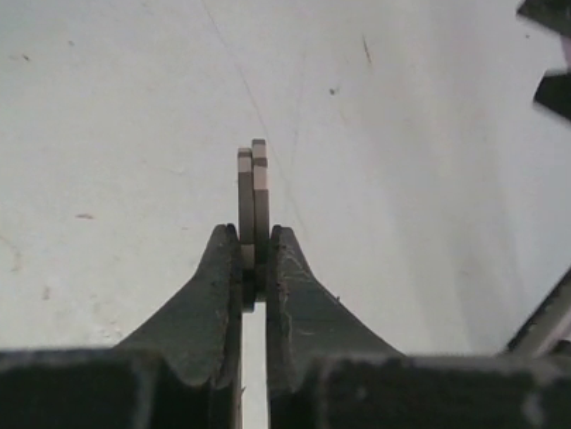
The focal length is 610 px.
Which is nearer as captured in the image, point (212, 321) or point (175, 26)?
point (212, 321)

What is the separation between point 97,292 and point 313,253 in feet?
0.457

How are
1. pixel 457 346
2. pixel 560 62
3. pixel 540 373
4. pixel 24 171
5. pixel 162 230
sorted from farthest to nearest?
pixel 560 62
pixel 457 346
pixel 162 230
pixel 24 171
pixel 540 373

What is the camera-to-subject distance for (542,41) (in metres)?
0.599

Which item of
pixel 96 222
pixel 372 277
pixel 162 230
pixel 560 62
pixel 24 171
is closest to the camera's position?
pixel 24 171

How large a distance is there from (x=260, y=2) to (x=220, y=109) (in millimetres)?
75

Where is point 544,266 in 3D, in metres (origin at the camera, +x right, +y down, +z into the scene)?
(0.239, 0.047, 0.573)

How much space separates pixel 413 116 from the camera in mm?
447

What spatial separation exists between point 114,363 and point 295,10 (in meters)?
0.361

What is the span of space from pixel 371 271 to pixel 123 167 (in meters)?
0.189

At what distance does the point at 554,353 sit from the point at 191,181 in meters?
0.405

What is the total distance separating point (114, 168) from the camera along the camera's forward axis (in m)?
0.283

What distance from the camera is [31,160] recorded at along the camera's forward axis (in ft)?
0.842

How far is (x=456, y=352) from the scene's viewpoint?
18.43 inches

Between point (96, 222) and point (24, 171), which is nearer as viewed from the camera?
point (24, 171)

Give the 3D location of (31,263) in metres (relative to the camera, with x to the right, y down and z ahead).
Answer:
(-0.108, 0.021, 0.256)

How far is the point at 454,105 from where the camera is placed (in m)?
0.485

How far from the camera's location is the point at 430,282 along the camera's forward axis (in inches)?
17.73

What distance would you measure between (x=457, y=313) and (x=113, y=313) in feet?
0.933

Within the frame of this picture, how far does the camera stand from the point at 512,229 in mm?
536

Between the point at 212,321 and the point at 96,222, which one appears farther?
the point at 96,222

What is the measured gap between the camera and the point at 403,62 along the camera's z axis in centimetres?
44.1

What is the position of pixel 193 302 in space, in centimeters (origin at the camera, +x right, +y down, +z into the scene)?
(-1.5, 1.4, 9.7)
